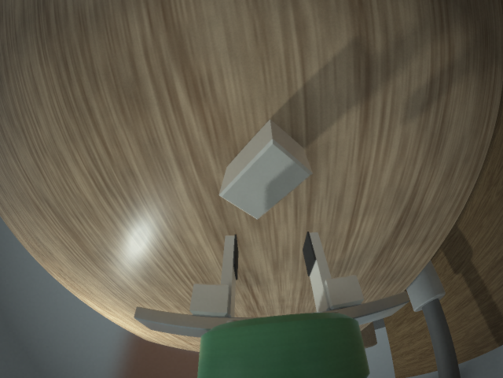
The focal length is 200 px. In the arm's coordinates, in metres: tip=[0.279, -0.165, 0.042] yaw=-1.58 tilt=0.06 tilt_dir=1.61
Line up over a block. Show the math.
Block: at (265, 171)
Going straight down, the gripper lands at: (269, 194)
Offset right in the picture ≈ -0.004 m
Offset up in the picture ≈ 0.039 m
Picture right, in the arm's axes = (cos(yaw), sin(yaw)) = (cos(-1.58), sin(-1.58)) = (-0.009, -1.000)
Picture up, in the arm's axes = (-sin(yaw), cos(yaw)) = (1.000, -0.009)
Move = offset right * picture right + offset up * picture up = -0.004 * (-0.009, -1.000) + 0.039 * (1.000, -0.009) = (0.039, 0.004) m
Goal = tip + move = (0.279, -0.165) + (0.039, 0.004) = (0.318, -0.161) m
Distance to move = sqrt(0.039^2 + 0.004^2) = 0.039 m
Lined up before moving (within 0.02 m)? 0.039 >= 0.02, so no
